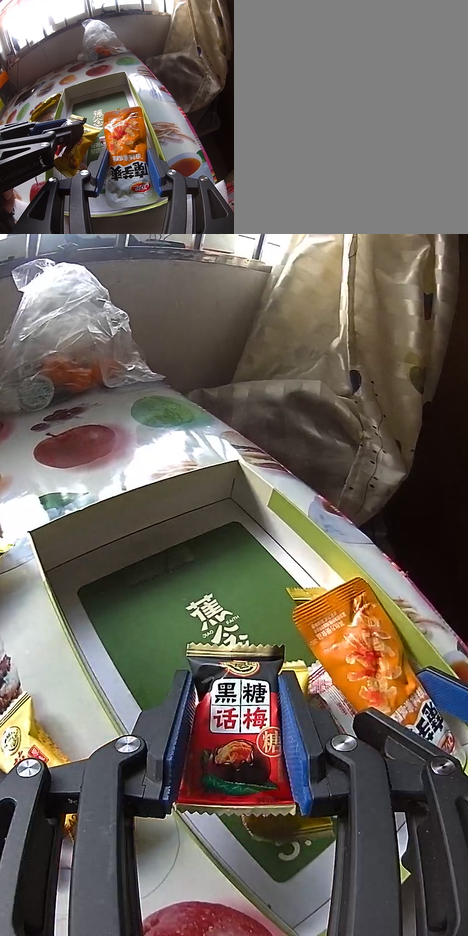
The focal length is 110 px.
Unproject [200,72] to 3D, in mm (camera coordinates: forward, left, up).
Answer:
(377, -379, 213)

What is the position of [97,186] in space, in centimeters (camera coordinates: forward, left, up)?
(6.8, 1.5, -4.9)

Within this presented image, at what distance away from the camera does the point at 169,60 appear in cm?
44.8

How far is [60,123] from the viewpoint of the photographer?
0.143 metres

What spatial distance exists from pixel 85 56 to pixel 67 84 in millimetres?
198

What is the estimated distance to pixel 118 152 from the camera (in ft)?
0.376

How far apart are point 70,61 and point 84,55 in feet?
0.537

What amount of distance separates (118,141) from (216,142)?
29.20 inches

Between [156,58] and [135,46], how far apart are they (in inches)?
5.36

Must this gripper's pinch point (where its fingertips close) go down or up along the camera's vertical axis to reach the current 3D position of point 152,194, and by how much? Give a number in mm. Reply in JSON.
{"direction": "down", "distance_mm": 33}

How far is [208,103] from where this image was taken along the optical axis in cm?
36.6

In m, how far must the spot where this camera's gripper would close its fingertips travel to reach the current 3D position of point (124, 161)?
0.019

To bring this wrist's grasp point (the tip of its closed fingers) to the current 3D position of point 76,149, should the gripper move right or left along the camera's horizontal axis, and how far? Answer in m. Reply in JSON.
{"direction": "left", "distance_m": 0.065}

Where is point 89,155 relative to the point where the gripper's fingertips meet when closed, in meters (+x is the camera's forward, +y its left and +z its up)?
(0.028, 0.055, -0.014)

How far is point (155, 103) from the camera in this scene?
0.650 ft

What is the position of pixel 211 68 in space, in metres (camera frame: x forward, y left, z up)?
(0.307, -0.392, 0.218)

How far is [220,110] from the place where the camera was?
431 mm

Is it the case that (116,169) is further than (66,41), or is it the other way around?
(66,41)

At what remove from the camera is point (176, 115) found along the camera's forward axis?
171 millimetres

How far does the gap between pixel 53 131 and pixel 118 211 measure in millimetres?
115

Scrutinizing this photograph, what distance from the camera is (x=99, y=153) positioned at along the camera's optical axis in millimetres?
154

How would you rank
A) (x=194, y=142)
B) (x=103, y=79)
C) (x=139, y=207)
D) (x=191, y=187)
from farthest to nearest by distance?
(x=103, y=79)
(x=194, y=142)
(x=139, y=207)
(x=191, y=187)

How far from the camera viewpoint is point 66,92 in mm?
240

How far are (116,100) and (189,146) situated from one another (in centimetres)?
16.0

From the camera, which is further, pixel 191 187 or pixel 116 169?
pixel 116 169

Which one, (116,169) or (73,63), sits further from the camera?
(73,63)

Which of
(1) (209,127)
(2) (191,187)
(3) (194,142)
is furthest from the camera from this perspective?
(1) (209,127)
